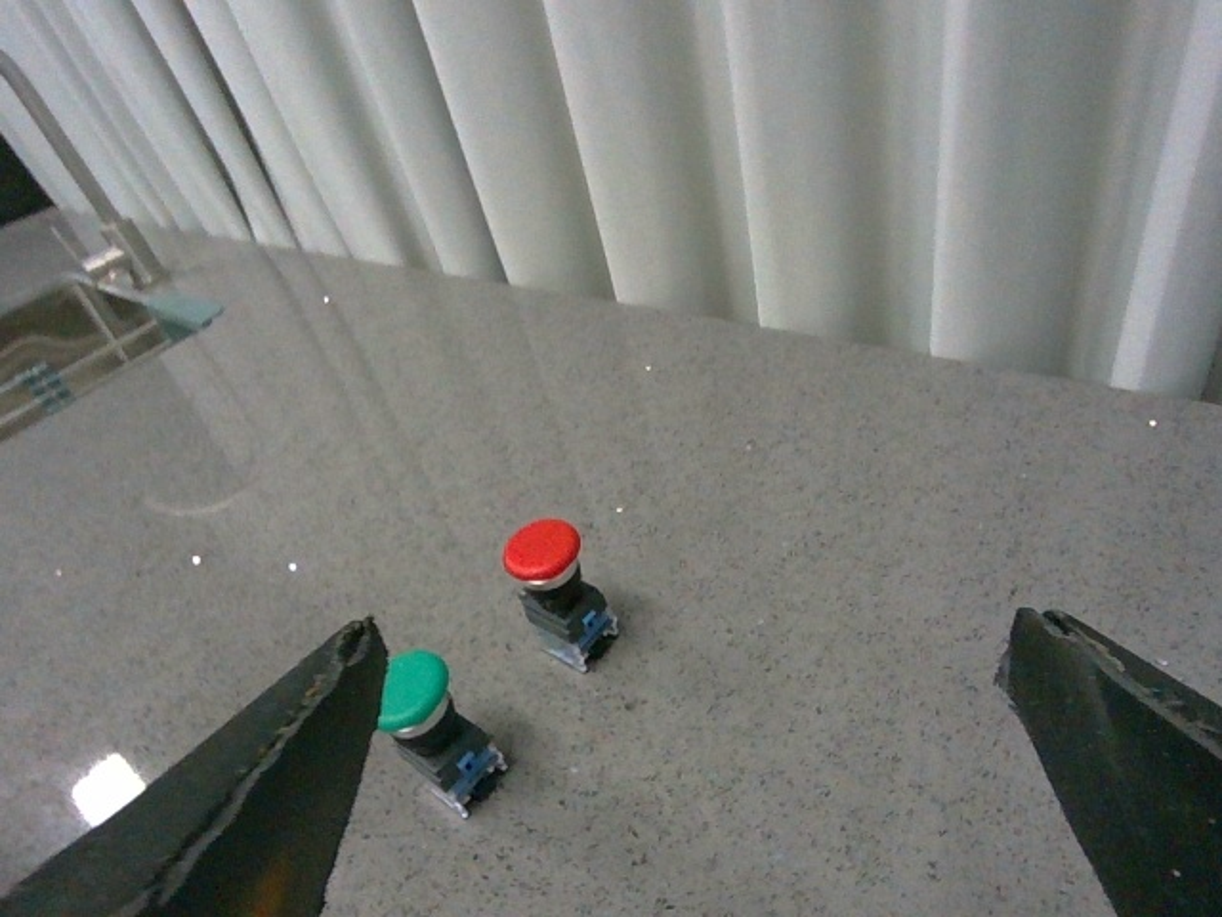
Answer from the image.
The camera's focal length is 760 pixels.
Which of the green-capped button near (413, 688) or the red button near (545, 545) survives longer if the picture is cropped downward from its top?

The green-capped button

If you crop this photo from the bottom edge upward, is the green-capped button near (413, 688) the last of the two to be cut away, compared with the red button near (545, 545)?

No

